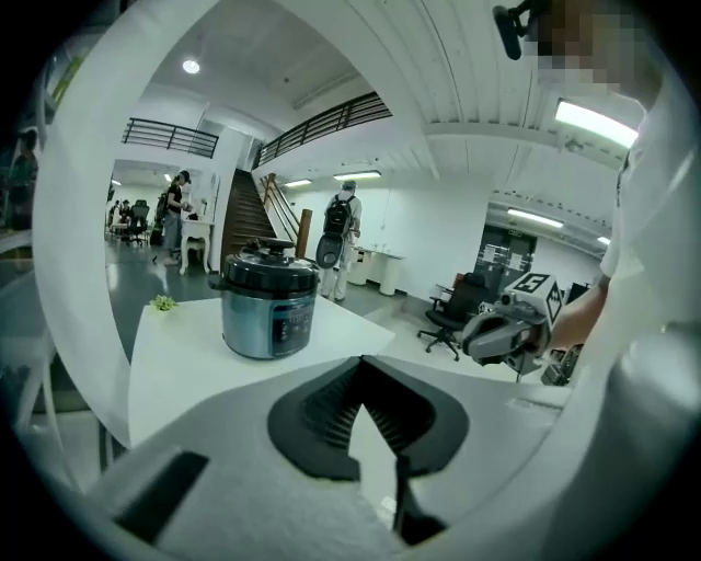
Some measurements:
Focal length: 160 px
Question: Say whether the spot at pixel (462, 359) sits closer to the lens than the spot at pixel (311, 201) does.
Answer: yes

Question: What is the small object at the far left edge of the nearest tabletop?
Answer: It is a small green plant-like item.

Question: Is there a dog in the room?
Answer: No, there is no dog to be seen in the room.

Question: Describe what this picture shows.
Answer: A fisheye view from a gripper shows a bright white indoor space with an electric cooker on a white table, a staircase and several people in the background, and a person at the right holding another gripper device.

Question: Depth of the spot at pixel (469, 271) from the viewer? Measure in m. Round it. Answer in a sentence.
Answer: The spot at pixel (469, 271) sits 2.6 meters from the camera.

Question: Which one is less deep in the scene, the spot at pixel (421, 301) or the cooker located at (269, 301)? Answer in a sentence.
Answer: Of the spot at pixel (421, 301) and the cooker located at (269, 301), nearest the camera position is the cooker located at (269, 301).

Question: Would you say the spot at pixel (463, 221) lies more than 1 meter from where the camera is?
Answer: yes

